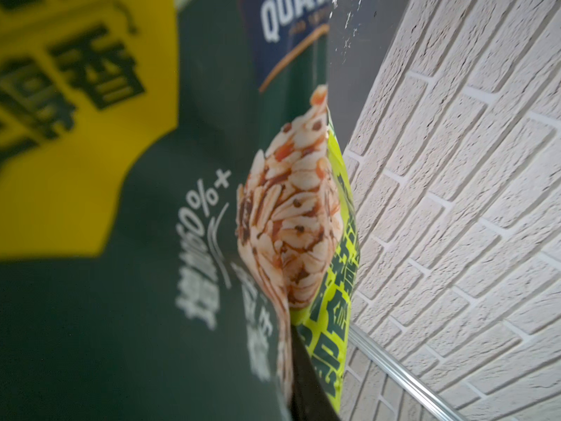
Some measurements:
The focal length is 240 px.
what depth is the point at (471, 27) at 382 millimeters
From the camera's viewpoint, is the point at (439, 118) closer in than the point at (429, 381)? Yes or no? Yes
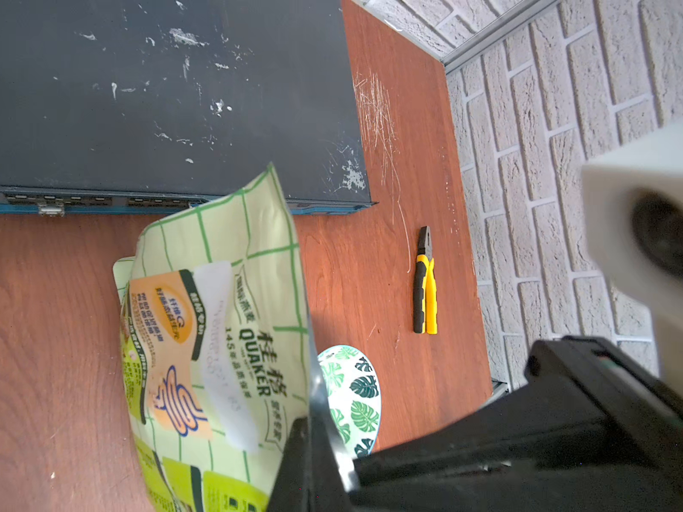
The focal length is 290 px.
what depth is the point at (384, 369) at 427 millimeters
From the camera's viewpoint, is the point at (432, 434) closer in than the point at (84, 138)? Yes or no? Yes
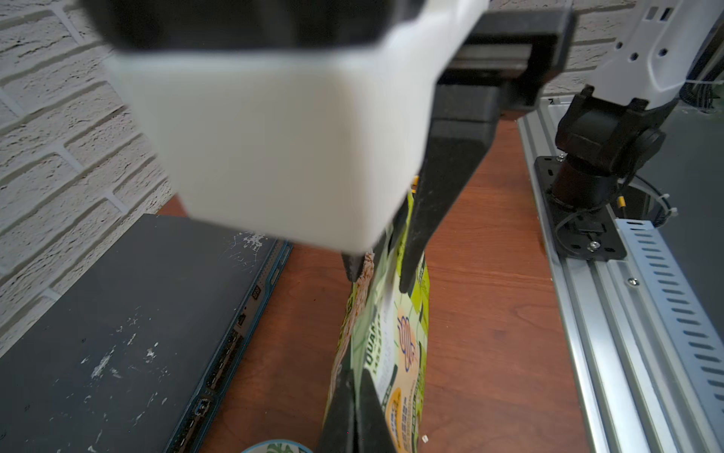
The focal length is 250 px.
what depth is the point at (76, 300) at 349 millimeters
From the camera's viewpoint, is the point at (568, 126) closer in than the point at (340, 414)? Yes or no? No
